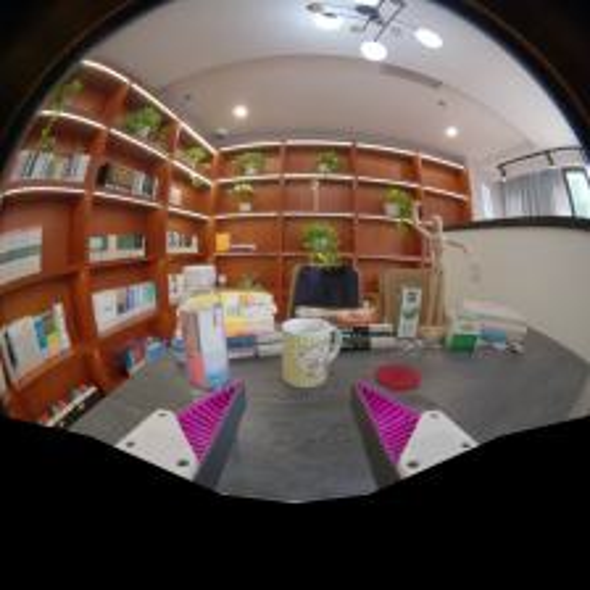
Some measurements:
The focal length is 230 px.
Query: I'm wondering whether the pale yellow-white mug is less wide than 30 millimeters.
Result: no
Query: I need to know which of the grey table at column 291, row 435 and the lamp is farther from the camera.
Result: the lamp
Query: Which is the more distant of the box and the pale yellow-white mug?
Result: the box
